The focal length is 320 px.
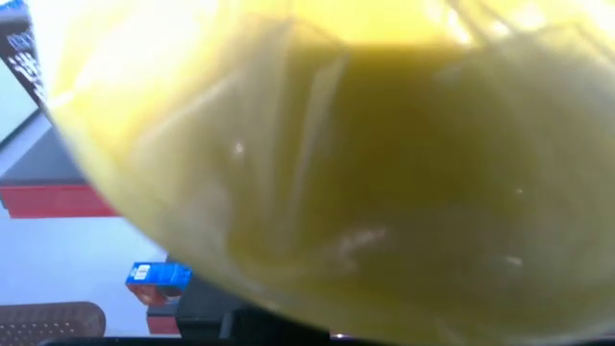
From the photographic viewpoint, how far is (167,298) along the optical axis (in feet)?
2.130
